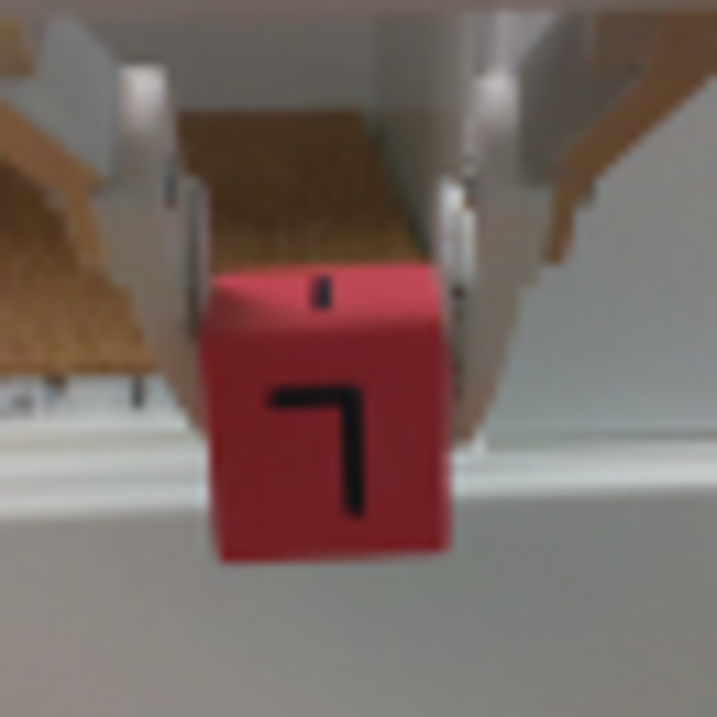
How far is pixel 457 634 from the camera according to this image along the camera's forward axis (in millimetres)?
284

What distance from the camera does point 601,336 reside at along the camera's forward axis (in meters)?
0.28

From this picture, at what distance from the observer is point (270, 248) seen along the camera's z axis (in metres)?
0.40

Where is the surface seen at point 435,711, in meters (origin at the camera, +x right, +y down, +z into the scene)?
(0.020, 0.090, 0.292)

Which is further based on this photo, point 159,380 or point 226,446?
point 159,380

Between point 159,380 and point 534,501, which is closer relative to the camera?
point 534,501

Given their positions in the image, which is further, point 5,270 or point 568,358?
point 5,270

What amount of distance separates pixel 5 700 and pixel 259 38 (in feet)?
1.32

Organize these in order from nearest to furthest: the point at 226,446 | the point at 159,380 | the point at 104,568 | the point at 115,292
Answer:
the point at 226,446
the point at 104,568
the point at 159,380
the point at 115,292

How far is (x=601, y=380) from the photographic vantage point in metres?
0.28

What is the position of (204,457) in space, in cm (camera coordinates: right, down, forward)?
(-3.8, 2.4, 28.3)

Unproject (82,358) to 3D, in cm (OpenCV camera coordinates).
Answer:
(-7.3, 0.0, 31.0)

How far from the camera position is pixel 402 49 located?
0.47 m

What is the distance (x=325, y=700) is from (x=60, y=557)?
0.07m

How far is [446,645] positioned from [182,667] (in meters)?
0.07

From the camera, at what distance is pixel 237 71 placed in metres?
0.60

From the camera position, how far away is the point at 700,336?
0.28 m

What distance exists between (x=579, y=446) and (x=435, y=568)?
4.6 centimetres

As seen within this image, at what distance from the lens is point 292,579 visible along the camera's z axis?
0.28 metres

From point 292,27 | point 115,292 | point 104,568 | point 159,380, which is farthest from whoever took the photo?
point 292,27

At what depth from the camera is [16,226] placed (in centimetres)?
41.9

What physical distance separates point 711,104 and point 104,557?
0.559 ft

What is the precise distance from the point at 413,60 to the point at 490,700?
0.827 ft
